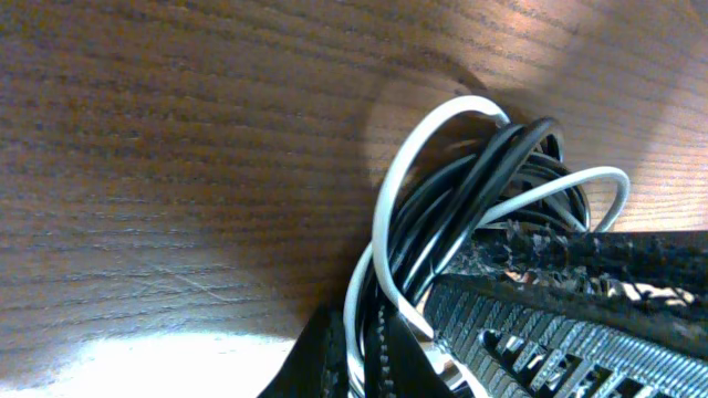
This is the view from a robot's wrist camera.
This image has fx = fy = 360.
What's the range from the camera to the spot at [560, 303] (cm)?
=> approximately 6.8cm
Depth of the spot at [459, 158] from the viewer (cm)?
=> approximately 9.5cm
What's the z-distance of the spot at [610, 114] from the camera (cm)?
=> approximately 12.0cm
